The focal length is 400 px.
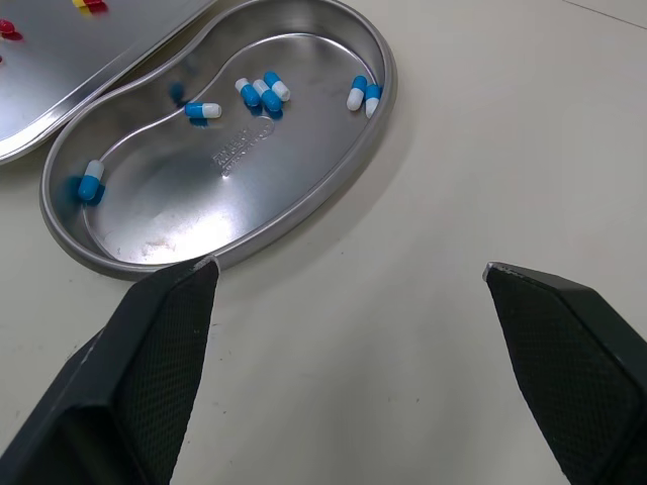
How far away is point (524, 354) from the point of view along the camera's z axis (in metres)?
0.09

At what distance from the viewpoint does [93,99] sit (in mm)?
189

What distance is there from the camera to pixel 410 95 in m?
0.21

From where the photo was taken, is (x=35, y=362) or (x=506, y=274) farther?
(x=35, y=362)

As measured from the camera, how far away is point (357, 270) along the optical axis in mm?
168

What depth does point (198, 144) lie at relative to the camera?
20.4 cm

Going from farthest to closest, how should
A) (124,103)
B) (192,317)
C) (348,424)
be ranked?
1. (124,103)
2. (348,424)
3. (192,317)

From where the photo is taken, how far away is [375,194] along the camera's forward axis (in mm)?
184

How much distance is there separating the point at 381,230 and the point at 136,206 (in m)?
0.12

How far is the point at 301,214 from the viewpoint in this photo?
0.16 metres

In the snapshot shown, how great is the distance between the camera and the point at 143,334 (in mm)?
62

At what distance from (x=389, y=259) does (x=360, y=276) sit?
1.5 cm

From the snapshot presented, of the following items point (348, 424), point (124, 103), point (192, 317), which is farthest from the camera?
point (124, 103)

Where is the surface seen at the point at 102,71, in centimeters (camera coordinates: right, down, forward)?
(-11.1, -8.7, 19.6)

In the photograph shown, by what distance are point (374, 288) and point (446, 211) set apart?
4.9cm

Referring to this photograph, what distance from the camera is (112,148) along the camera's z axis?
20.2 cm

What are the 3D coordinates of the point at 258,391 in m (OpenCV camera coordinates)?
(-0.025, 0.056, 0.151)

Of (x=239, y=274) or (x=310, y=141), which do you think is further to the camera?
(x=310, y=141)

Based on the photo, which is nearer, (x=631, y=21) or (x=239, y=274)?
(x=239, y=274)

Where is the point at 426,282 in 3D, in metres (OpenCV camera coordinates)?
(0.042, 0.016, 0.163)

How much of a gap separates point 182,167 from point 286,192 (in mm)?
57

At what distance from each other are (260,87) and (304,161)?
5.1cm
